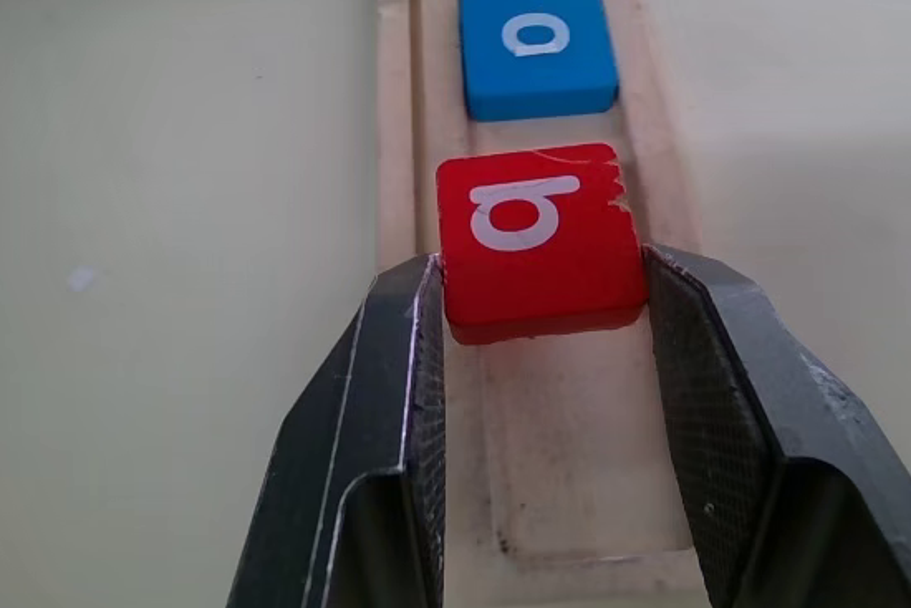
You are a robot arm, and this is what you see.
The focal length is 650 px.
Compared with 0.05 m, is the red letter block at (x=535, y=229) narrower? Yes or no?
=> yes
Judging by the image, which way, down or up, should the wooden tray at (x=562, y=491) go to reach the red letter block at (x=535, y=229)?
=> up
